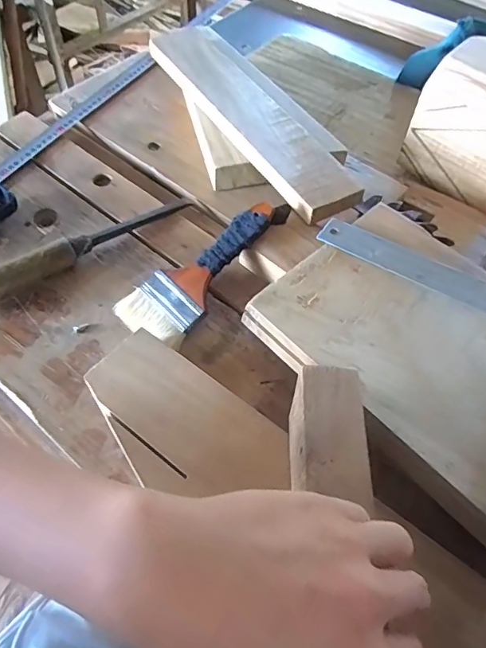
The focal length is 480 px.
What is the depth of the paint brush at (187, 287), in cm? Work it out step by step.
Edge pixels: (128, 328), (272, 207)
True span parallel to the image plane ≈ 18.5 cm
Apparent span = √((272 - 128)² + (328 - 207)²) = 188 px
Distance = focal length × true span / apparent span = 480 × 18.5 / 188 = 47.2 cm
